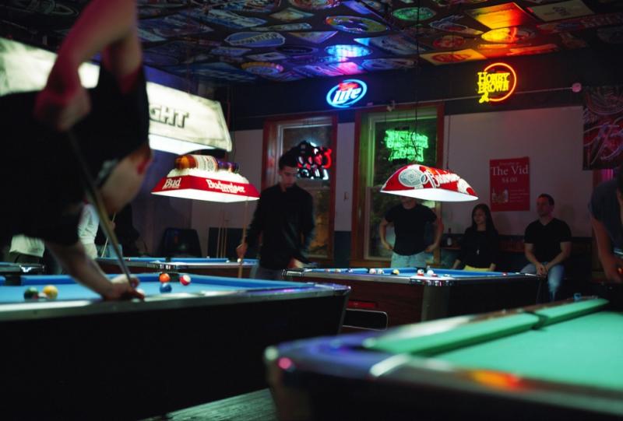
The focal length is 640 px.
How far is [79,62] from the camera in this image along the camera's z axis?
1.46 m

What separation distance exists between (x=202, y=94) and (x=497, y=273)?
592 centimetres

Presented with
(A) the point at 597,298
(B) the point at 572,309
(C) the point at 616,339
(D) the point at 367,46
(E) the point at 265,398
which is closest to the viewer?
(C) the point at 616,339

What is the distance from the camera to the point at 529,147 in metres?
7.71

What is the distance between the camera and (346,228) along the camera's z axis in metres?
8.86

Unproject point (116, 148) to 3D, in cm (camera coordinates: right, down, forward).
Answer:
(-51, -16, 169)

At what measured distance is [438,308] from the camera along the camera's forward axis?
4164 mm

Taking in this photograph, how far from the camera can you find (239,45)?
25.3 feet

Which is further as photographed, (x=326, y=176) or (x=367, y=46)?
(x=326, y=176)

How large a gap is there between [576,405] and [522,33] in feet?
21.4

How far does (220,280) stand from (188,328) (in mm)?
1039

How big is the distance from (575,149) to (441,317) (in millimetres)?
4156

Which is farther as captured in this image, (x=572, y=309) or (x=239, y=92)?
(x=239, y=92)

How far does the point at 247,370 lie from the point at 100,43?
1882 mm

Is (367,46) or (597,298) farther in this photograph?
(367,46)

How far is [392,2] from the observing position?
241 inches

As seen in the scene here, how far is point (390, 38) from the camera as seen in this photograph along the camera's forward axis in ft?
23.7

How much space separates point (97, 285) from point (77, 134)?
2.42ft

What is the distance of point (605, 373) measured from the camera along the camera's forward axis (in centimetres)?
149

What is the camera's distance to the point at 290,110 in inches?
373

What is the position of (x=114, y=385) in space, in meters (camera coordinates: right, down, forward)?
(-0.72, 0.64, 2.36)

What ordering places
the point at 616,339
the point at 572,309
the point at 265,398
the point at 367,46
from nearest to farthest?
the point at 616,339 → the point at 572,309 → the point at 265,398 → the point at 367,46

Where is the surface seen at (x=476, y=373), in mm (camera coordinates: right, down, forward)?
(285, 280, 1107)
